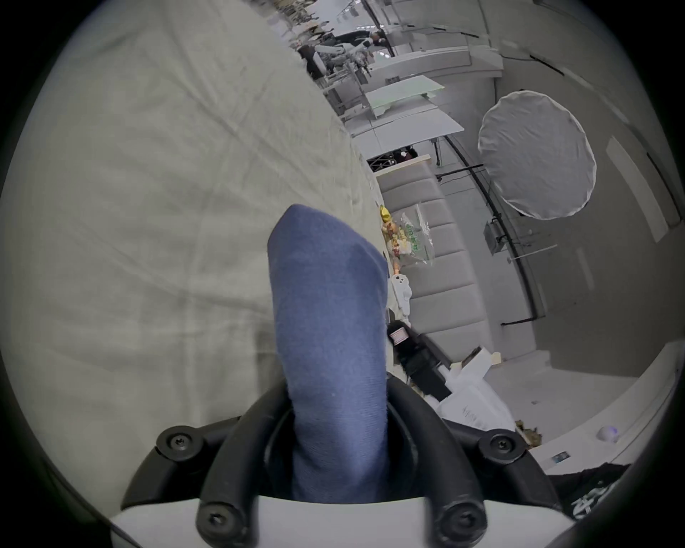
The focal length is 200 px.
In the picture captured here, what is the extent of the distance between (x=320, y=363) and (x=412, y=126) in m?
3.454

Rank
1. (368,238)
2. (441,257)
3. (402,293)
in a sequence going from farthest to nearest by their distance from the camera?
(441,257) → (402,293) → (368,238)

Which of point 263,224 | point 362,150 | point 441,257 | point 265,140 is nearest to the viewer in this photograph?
point 263,224

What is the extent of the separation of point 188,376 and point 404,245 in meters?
0.807

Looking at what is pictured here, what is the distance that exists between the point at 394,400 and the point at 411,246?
77.8 cm

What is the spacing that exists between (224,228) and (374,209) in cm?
75.3

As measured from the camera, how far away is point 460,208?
22.009ft

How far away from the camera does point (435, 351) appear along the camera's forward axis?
23.3cm

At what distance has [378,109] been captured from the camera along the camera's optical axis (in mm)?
2784

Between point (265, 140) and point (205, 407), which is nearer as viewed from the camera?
point (205, 407)

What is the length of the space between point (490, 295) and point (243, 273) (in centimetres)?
714.3

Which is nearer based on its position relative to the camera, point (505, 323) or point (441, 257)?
point (441, 257)

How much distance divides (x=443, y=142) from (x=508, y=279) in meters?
6.614

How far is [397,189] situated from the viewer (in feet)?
3.542

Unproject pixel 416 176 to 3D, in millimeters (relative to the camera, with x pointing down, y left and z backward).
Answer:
(-579, -430, -1053)

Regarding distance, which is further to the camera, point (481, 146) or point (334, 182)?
point (481, 146)

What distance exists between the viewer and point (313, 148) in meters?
0.385

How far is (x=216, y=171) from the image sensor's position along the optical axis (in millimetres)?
150

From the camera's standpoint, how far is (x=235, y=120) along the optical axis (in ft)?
0.574

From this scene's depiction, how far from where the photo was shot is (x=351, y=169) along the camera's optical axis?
2.178 feet

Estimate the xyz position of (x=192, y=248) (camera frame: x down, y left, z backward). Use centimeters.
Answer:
(-1.9, 11.0, -12.3)

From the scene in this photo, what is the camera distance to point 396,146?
7.804ft

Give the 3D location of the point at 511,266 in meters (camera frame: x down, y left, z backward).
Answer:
(-0.268, -5.555, -5.184)
